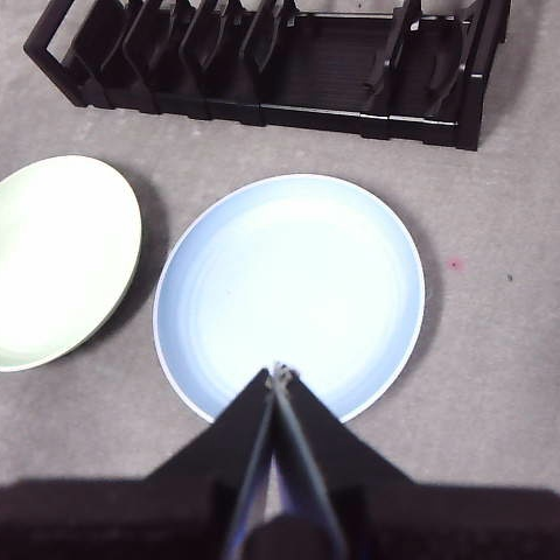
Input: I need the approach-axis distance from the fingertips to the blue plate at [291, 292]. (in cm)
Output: 25.5 centimetres
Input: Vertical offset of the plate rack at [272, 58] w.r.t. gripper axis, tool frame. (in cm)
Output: up by 8.5 centimetres
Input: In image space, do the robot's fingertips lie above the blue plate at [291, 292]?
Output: no
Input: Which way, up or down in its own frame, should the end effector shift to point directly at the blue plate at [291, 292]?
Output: down
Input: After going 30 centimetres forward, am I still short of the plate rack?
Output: yes
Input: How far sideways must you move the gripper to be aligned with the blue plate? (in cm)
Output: right by 0.8 centimetres
